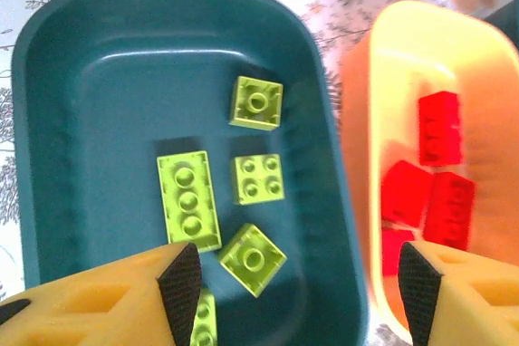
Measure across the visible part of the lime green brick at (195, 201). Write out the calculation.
Actual span ≈ 3.1 cm
Endpoints: (164, 207), (214, 199)
Span in pixels = √((214 - 164)² + (207 - 199)²) = 51 px
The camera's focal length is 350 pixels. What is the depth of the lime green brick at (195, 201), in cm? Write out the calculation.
Distance = focal length × actual span / span in pixels = 350 × 3.1 / 51 = 21.3 cm
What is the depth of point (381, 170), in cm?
30.4
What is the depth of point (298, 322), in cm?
24.6
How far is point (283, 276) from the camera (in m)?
0.25
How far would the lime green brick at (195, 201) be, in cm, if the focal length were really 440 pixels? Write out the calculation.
Distance = focal length × actual span / span in pixels = 440 × 3.1 / 51 = 26.7 cm
